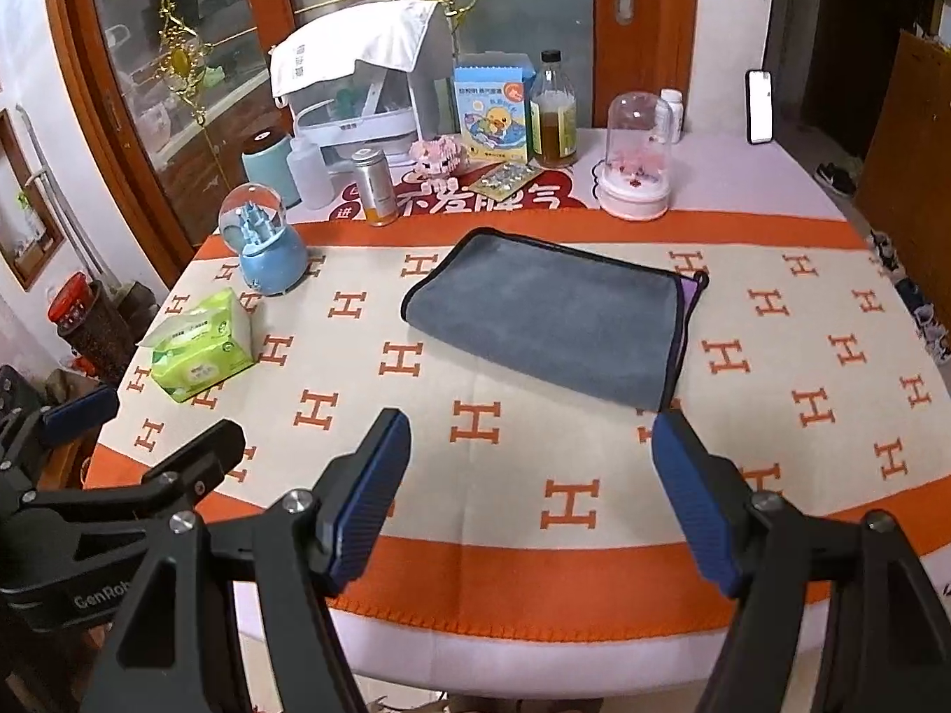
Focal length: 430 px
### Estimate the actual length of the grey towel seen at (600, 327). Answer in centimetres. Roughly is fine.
Roughly 30cm at its longest.

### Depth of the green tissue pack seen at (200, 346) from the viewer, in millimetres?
Depth: 392mm.

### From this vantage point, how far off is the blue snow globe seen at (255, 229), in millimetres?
I'd say 479mm.

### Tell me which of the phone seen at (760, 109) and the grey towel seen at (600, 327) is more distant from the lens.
Probably the phone.

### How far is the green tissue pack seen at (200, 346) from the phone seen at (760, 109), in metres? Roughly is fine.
roughly 1.04m

